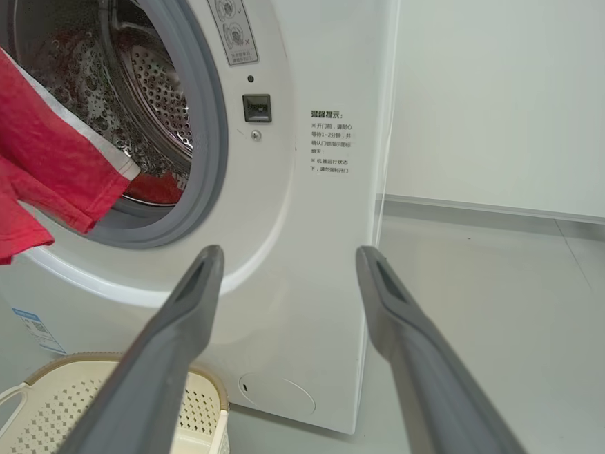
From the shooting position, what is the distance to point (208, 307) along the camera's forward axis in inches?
3.54

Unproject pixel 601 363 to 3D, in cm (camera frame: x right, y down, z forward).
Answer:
(50.9, 23.3, 57.3)

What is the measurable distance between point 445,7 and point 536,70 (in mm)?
218

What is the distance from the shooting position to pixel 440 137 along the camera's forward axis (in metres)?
0.816

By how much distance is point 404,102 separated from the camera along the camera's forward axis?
2.610ft

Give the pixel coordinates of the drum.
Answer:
[159, 100]

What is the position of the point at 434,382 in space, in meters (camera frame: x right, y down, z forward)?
(0.027, 0.031, 0.068)

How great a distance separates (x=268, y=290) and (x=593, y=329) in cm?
66.0

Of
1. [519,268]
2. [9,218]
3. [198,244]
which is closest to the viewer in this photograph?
[9,218]

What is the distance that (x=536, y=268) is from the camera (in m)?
0.790

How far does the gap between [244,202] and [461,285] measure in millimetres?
614

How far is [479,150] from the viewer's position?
810 mm

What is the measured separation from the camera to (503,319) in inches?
26.26

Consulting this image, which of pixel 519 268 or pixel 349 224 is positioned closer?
pixel 349 224

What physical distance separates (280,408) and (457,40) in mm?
762

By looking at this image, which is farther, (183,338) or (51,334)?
(51,334)

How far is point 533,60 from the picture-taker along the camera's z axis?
0.697 metres

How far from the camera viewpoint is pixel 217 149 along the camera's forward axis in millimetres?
294
